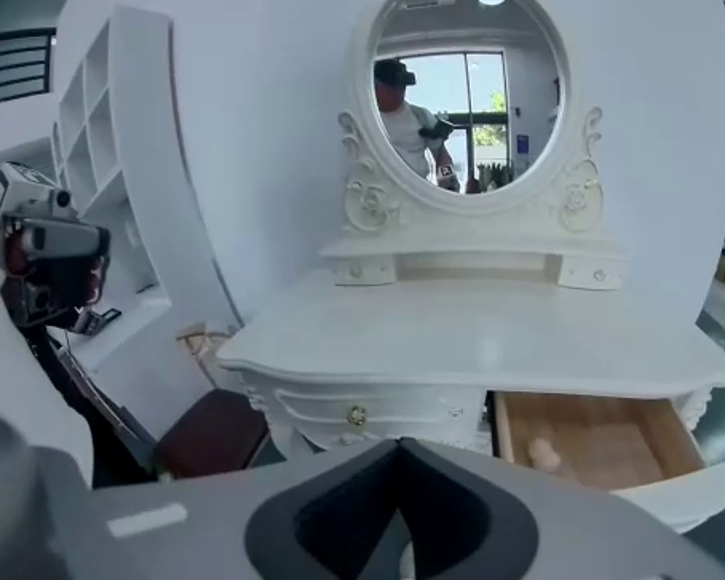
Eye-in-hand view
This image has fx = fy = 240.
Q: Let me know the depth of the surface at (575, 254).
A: 40.4 cm
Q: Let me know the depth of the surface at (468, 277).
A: 55.8 cm
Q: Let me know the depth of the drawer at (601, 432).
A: 24.5 cm
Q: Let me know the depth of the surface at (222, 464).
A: 57.5 cm
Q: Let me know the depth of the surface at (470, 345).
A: 34.6 cm
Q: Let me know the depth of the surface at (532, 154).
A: 47.7 cm
